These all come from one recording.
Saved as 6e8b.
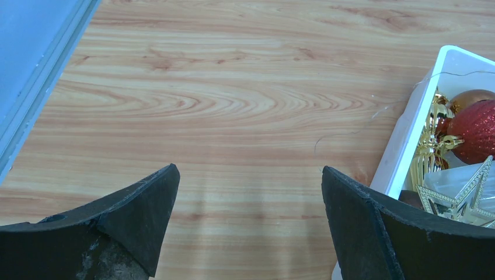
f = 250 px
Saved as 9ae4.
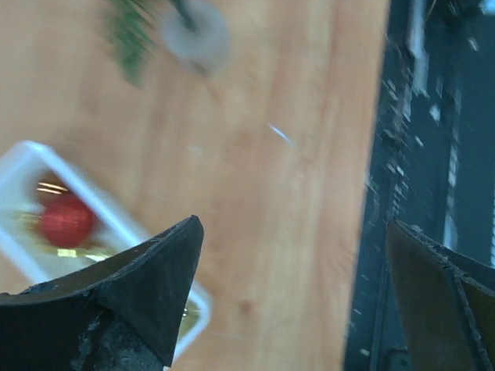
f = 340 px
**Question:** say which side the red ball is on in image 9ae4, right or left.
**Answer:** left

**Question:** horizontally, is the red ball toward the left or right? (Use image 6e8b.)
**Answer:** right

